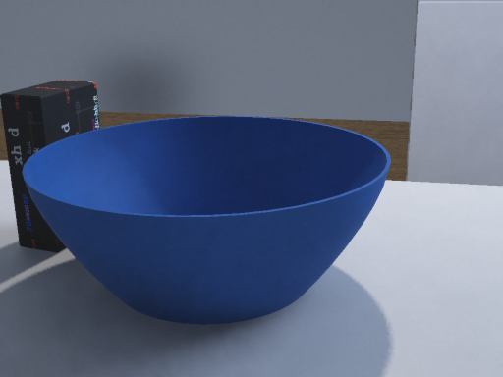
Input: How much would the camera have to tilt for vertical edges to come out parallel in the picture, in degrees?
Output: 18
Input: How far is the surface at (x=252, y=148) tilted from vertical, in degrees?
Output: 24
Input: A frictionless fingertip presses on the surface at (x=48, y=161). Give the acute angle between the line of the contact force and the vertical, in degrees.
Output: 77
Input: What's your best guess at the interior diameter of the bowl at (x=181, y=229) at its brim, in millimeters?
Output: 151
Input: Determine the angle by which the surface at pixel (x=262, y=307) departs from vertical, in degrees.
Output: 38
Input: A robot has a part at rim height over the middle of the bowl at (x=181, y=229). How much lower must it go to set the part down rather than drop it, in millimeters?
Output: 55
